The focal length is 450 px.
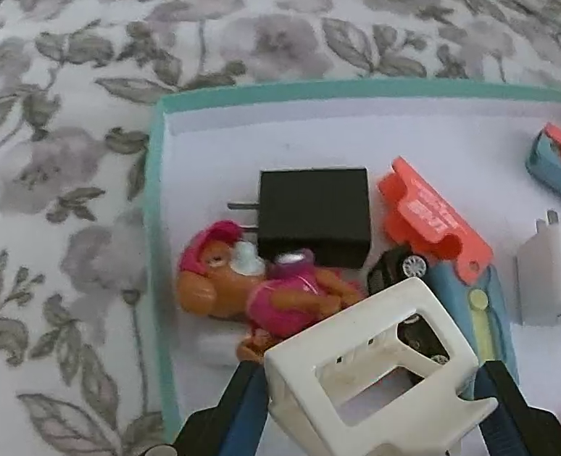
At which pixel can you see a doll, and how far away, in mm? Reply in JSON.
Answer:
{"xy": [239, 287], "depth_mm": 175}

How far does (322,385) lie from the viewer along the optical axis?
0.339 ft

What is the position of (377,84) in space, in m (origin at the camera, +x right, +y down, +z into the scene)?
(0.052, -0.082, 0.239)

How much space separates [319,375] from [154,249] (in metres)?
0.114

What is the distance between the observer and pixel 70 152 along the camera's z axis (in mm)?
245

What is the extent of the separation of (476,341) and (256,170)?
0.463ft

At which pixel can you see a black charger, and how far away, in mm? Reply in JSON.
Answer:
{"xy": [315, 218], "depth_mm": 196}

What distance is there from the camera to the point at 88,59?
275mm

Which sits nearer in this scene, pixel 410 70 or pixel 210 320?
pixel 210 320

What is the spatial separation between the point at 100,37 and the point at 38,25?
8.2 cm

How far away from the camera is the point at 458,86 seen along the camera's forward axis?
9.63 inches

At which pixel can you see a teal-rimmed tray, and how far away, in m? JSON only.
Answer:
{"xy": [155, 209], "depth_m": 0.205}

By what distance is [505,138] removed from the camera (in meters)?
0.259

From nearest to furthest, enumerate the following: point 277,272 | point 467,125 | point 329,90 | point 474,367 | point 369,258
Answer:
1. point 474,367
2. point 277,272
3. point 369,258
4. point 329,90
5. point 467,125

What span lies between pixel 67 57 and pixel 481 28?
1.033ft

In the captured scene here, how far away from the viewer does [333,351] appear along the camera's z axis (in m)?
0.103

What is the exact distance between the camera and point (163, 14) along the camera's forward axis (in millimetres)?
297

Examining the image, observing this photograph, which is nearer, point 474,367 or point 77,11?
point 474,367

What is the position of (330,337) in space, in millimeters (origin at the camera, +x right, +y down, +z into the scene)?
(12, 26, 105)

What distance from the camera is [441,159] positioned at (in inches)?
9.75
